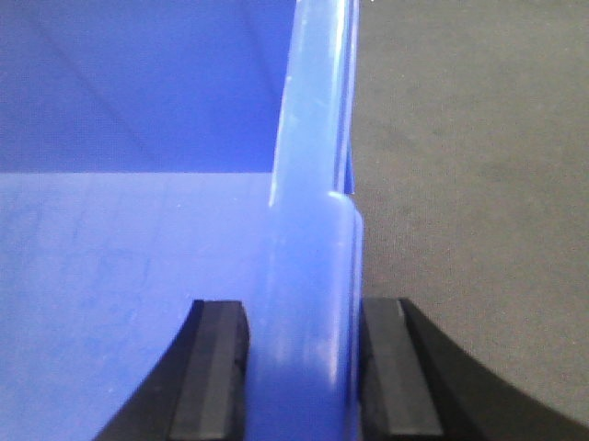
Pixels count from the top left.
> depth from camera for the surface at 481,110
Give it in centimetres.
I'd say 59 centimetres.
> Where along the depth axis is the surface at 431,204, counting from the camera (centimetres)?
Approximately 50 centimetres.
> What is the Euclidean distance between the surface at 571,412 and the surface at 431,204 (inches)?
That's roughly 9 inches.
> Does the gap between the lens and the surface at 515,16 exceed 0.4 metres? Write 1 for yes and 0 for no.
1
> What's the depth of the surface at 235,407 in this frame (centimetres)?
Somewhere near 8 centimetres.
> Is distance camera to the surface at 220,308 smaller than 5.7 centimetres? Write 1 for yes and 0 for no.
0
